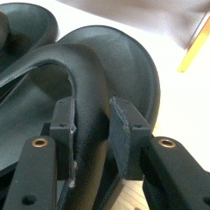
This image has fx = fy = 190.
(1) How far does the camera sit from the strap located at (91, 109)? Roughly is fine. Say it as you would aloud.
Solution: four inches
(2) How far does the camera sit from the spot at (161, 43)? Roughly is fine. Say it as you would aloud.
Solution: eight inches
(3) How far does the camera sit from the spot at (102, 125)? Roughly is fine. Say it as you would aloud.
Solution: four inches
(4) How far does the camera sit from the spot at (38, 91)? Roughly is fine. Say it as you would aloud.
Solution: six inches
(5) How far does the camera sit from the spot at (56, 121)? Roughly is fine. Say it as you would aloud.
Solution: three inches
